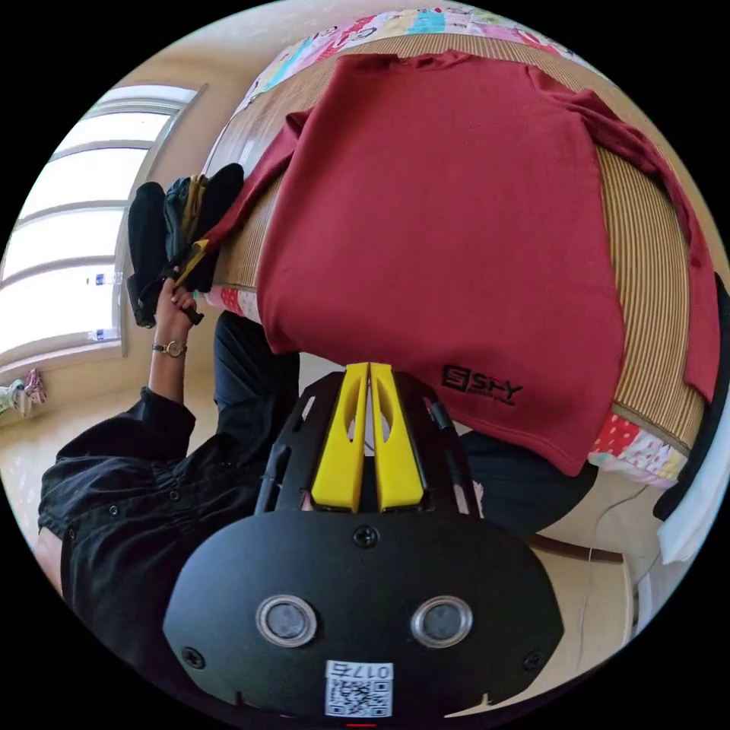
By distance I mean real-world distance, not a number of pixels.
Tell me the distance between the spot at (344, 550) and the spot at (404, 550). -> 1.5 centimeters
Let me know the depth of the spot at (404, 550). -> 4.1 centimeters
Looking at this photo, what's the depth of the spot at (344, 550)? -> 4.1 centimeters
